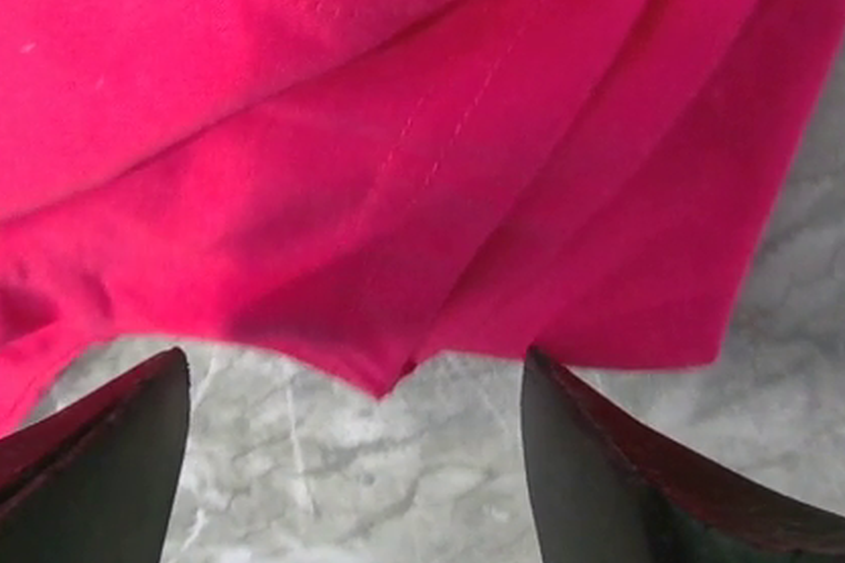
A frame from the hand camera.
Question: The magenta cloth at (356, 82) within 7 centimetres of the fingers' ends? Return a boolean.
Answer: true

